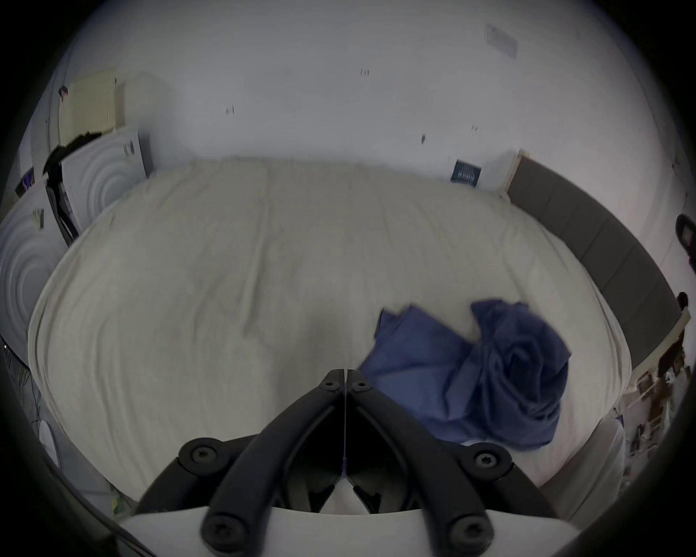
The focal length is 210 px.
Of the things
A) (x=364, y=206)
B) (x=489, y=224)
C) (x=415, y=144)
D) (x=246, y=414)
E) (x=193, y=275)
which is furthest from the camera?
(x=415, y=144)

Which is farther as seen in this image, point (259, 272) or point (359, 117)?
point (359, 117)

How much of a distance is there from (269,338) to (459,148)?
120.8cm

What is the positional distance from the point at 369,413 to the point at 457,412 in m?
0.176

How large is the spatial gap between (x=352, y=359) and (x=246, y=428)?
138mm

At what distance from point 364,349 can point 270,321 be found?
11.9 centimetres

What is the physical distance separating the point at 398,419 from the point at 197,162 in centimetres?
118.3

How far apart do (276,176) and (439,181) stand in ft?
2.495

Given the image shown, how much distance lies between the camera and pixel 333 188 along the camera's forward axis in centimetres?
55.5

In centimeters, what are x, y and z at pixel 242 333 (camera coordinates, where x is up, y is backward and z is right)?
(-6.5, -22.2, -12.7)

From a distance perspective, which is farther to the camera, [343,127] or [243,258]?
[343,127]

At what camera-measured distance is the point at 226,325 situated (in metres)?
0.224

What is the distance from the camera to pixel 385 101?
28.21 inches

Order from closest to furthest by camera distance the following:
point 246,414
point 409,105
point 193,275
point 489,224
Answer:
point 246,414, point 193,275, point 489,224, point 409,105

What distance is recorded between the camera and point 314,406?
73mm

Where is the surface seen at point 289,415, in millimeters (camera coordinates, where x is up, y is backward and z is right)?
(-51, -65, -22)

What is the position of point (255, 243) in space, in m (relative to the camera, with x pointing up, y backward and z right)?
(0.063, -0.334, -0.162)

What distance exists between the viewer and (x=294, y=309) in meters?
0.257

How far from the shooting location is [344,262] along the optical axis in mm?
332

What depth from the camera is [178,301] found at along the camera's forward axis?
0.762 ft

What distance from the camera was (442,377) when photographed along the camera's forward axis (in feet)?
0.687

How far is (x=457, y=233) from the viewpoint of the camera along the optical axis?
1.521ft

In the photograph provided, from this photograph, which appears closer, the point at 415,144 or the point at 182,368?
the point at 182,368
